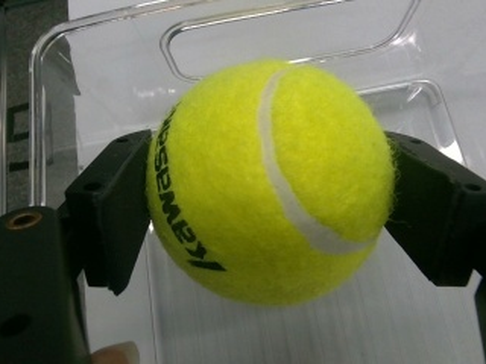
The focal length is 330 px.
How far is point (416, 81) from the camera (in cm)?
16.0
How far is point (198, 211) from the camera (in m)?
0.06
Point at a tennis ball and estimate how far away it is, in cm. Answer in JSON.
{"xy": [271, 173], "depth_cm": 5.6}
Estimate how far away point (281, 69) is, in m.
0.07
